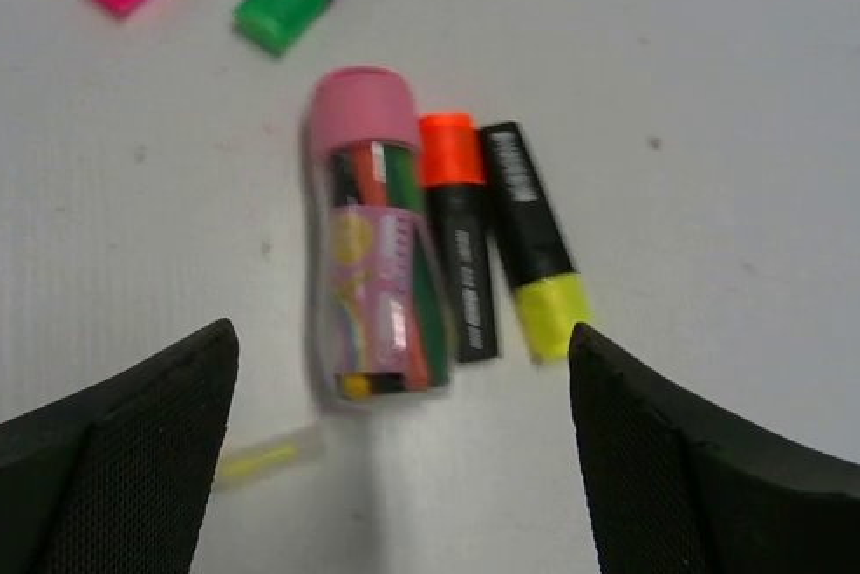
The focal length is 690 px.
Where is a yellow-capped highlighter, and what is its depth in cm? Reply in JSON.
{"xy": [531, 239], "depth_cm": 28.5}
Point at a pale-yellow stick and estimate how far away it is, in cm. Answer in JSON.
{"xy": [267, 456], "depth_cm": 25.1}
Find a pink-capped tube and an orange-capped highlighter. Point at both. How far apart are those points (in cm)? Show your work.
Pink-capped tube: pixel (372, 246), depth ≈ 24.2 cm
Orange-capped highlighter: pixel (457, 236), depth ≈ 27.8 cm
Gap across the image ≈ 3.2 cm
Depth gap = 27.8 - 24.2 = 3.6 cm
Distance = √(gap across the image² + depth gap²) = √(3.2² + 3.6²) = 4.8 cm
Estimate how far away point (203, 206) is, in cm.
27.2
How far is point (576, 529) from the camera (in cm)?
27.4
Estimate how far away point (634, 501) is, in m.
0.102
